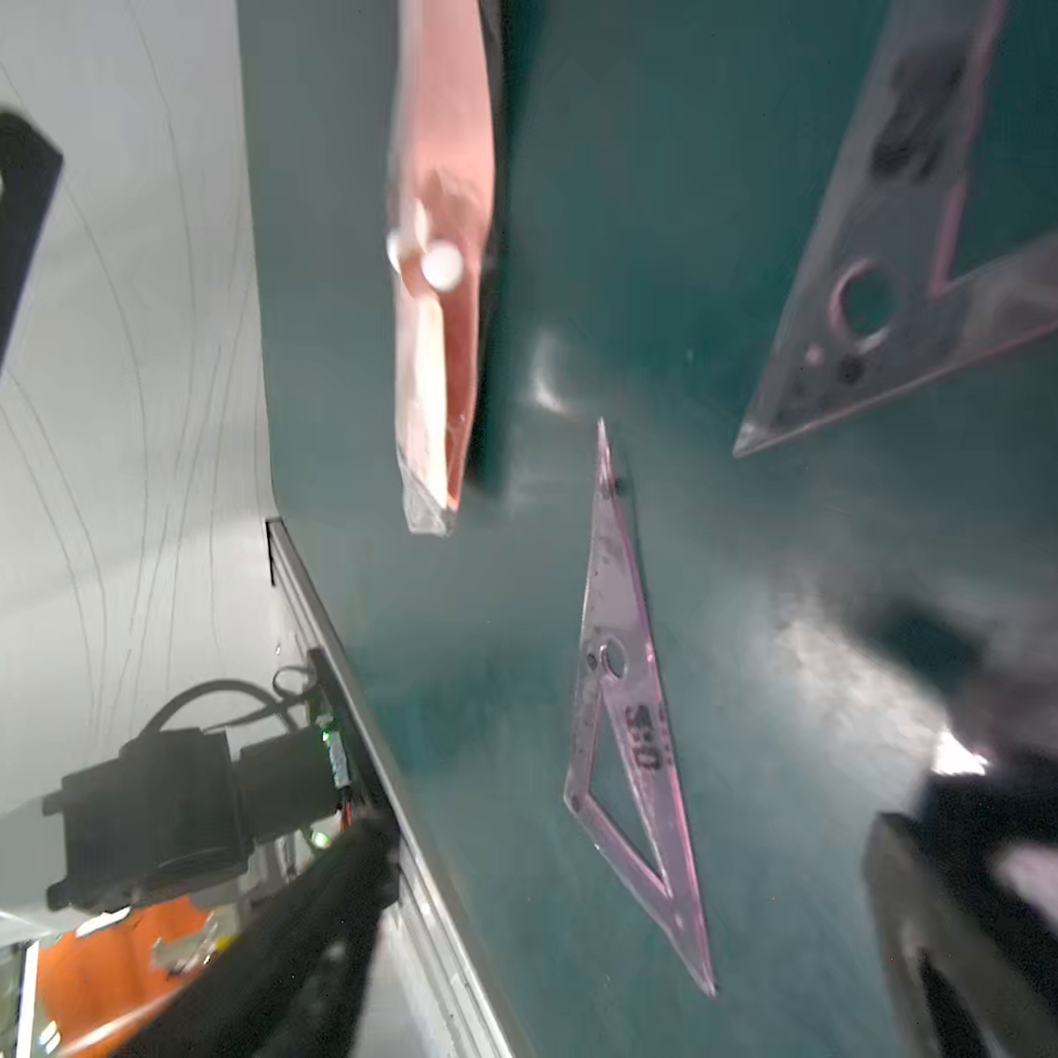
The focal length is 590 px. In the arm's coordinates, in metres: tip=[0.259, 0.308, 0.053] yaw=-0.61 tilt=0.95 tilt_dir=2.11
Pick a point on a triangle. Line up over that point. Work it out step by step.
Triangle: at (622, 733)
Spot straight below the gripper: (778, 769)
Error right in the image ~ -0.051 m
Error up in the image ~ -0.012 m (measured parallel to the ground, though from here the point appears above the landing spot)
Image right, in the arm's axes = (cos(yaw), sin(yaw)) = (cos(-0.61), sin(-0.61)) = (0.820, -0.573)
Image up, in the arm's axes = (-sin(yaw), cos(yaw)) = (0.573, 0.820)
Move = error right * image right + error up * image up = -0.051 * (0.820, -0.573) + (-0.012) * (0.573, 0.820) = (-0.049, 0.019) m
Target = tip + move = (0.259, 0.308) + (-0.049, 0.019) = (0.210, 0.327) m
Length of the move = sqrt((-0.049)**2 + 0.019**2) = 0.053 m
Lined up before moving (within 0.02 m)? 0.053 >= 0.02, so no
